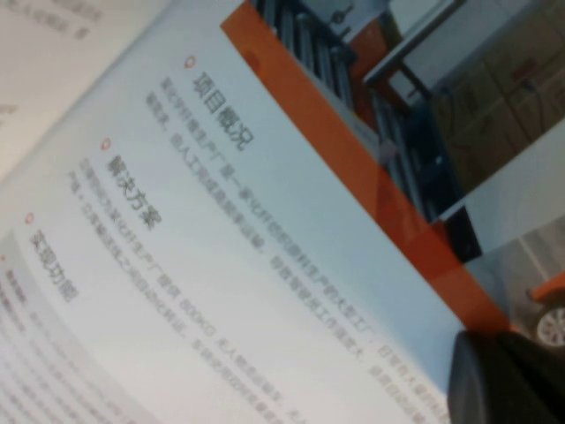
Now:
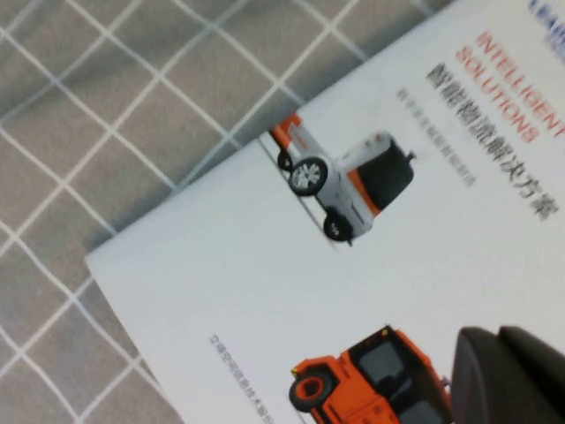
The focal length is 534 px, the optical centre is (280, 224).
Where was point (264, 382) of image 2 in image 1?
out of view
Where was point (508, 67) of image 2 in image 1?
out of view
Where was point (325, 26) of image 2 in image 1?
out of view
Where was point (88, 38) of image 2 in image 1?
out of view
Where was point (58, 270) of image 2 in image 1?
out of view
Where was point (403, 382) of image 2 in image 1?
out of view
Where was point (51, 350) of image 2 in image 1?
out of view
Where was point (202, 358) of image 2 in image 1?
out of view
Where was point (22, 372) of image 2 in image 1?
out of view
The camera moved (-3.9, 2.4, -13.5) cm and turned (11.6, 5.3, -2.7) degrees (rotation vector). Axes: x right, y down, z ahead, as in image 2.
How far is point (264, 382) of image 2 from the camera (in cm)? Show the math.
In image 1: out of view, so can't triangulate
Depth by eye ≈ 25.5 cm
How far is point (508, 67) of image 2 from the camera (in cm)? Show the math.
In image 1: out of view, so can't triangulate
Depth by eye ≈ 26.0 cm
